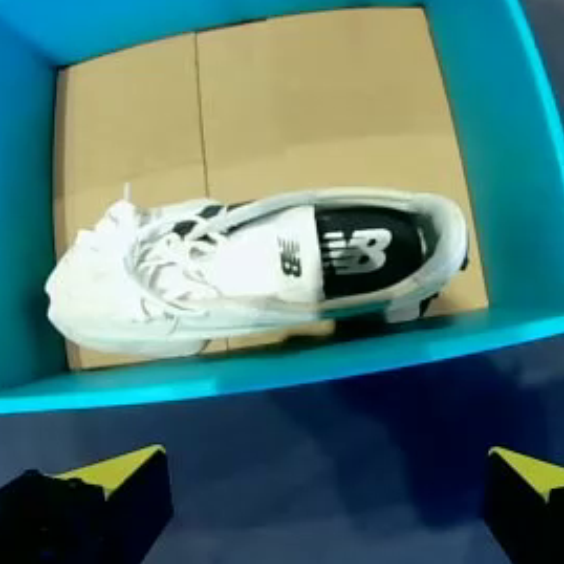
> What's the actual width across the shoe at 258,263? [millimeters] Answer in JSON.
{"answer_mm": 74}
